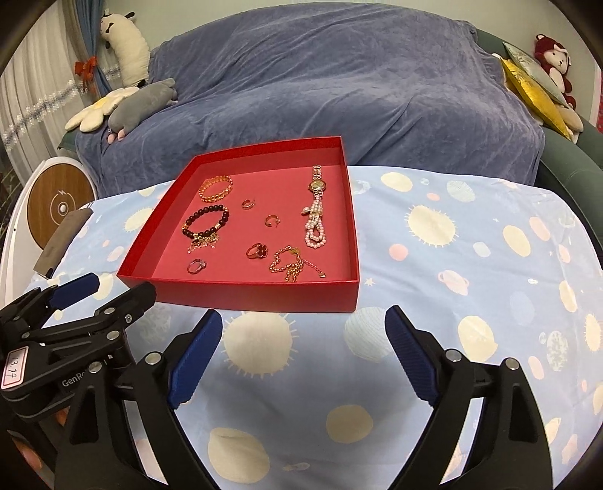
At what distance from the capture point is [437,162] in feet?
2.14

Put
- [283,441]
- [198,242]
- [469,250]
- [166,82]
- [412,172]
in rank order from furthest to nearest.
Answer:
[166,82]
[412,172]
[198,242]
[469,250]
[283,441]

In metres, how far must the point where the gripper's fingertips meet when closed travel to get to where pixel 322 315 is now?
0.07

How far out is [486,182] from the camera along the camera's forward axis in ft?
0.94

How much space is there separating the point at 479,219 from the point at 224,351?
0.33m

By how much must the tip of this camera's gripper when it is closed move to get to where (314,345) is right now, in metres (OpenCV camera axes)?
(0.010, 0.046, 0.049)

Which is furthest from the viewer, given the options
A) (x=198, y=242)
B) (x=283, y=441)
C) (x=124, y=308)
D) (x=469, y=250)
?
(x=198, y=242)

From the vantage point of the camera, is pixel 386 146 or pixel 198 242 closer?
pixel 198 242

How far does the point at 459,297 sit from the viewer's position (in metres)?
0.18

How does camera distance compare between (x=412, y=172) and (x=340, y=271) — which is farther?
(x=412, y=172)

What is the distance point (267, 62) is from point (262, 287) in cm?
110.8

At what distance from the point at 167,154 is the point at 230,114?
31.5 cm

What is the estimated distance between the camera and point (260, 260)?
24.0cm

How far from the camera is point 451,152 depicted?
0.62 m

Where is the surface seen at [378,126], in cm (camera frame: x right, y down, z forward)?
(24.3, -37.4, 63.7)

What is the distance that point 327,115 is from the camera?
2.115 feet

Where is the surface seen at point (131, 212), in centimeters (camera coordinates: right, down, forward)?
(-32.0, -6.2, 34.8)

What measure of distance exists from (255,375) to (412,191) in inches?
11.45

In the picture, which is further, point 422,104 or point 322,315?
point 422,104

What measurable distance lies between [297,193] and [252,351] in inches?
8.11

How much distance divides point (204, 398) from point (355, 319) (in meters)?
0.15

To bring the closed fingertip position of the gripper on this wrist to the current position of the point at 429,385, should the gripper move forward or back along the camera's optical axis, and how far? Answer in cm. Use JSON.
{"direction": "back", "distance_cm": 7.3}

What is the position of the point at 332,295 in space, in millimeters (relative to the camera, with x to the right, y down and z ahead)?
(23, 37, 166)

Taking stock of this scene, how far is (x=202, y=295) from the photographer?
0.19 m

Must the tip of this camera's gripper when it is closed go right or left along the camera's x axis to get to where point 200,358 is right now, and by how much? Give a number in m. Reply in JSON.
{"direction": "left", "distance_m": 0.042}

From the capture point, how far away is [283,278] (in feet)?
0.72

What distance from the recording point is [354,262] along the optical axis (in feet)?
0.57
